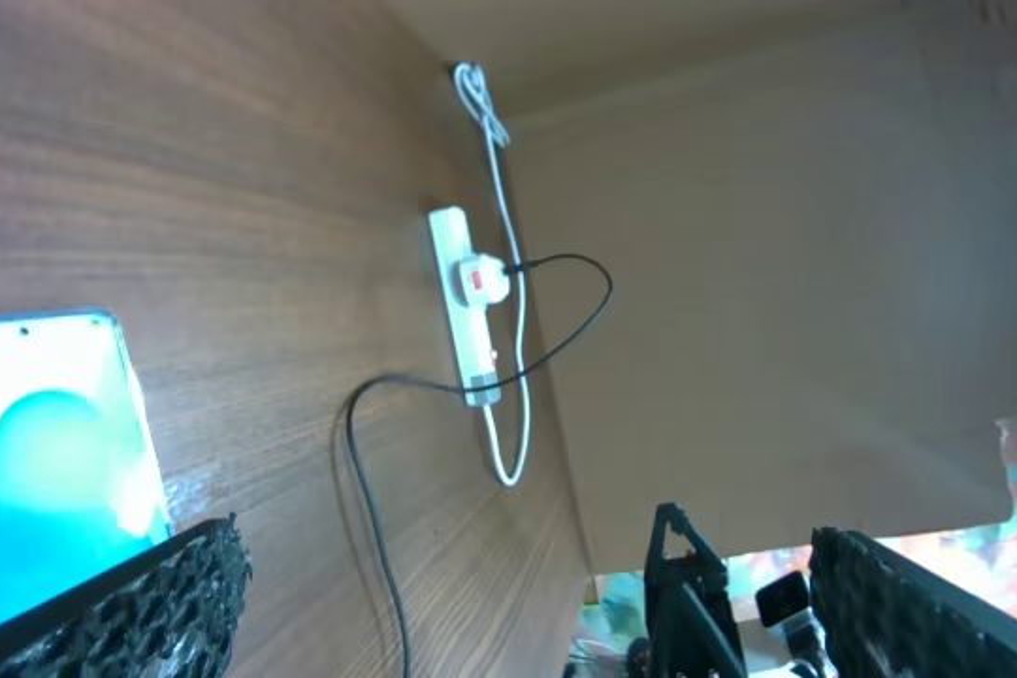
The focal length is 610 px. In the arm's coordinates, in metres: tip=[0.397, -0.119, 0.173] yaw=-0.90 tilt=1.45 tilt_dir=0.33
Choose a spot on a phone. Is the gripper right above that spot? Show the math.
Phone: pixel (51, 505)
Spot straight below the gripper: left of the picture
Gap right in the picture ≈ 0.036 m
Gap up in the picture ≈ 0.058 m
Picture right, in the arm's axes = (cos(yaw), sin(yaw)) = (cos(-0.90), sin(-0.90)) = (0.622, -0.783)
Picture up, in the arm's axes = (-sin(yaw), cos(yaw)) = (0.783, 0.622)
Move = gap right × picture right + gap up × picture up = 0.036 × (0.622, -0.783) + 0.058 × (0.783, 0.622) = (0.068, 0.008) m
Target = tip + move = (0.397, -0.119) + (0.068, 0.008) = (0.465, -0.111) m
Length of the move = √(0.068² + 0.008²) = 0.068 m
Lined up (within 0.02 m)? 0.068 ≥ 0.02, so no
